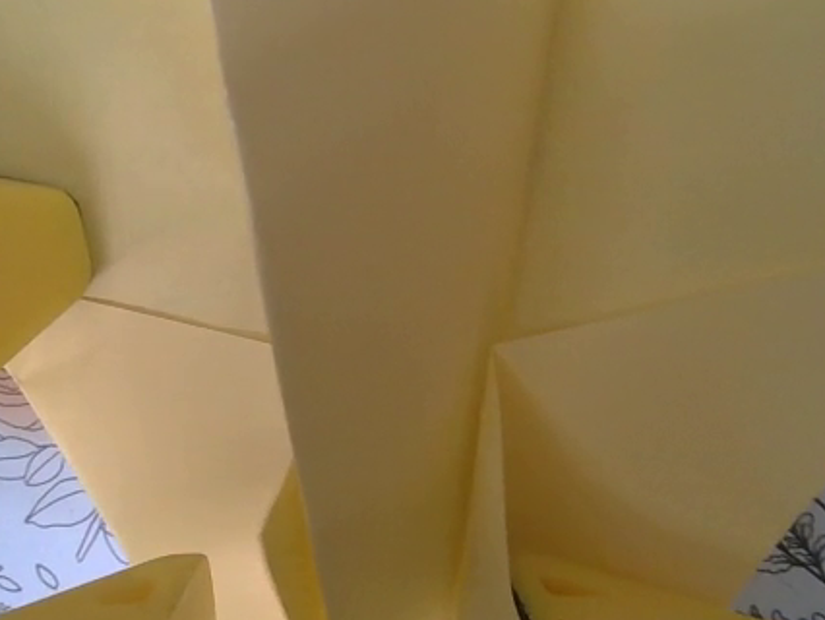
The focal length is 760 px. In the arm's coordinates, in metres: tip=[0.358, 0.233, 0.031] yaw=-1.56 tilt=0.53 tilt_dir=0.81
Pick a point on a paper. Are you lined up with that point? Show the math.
Paper: pixel (390, 219)
Going straight down, the gripper lands at: (355, 573)
Error right in the image ~ 0.003 m
Error up in the image ~ 0.044 m
Image right, in the arm's axes = (cos(yaw), sin(yaw)) = (cos(-1.56), sin(-1.56)) = (0.011, -1.000)
Image up, in the arm's axes = (-sin(yaw), cos(yaw)) = (1.000, 0.011)
Move = error right * image right + error up * image up = 0.003 * (0.011, -1.000) + 0.044 * (1.000, 0.011) = (0.044, -0.003) m
Target = tip + move = (0.358, 0.233) + (0.044, -0.003) = (0.402, 0.230) m
Length of the move = sqrt(0.044**2 + (-0.003)**2) = 0.044 m
Lined up (within 0.02 m)? 0.044 >= 0.02, so no
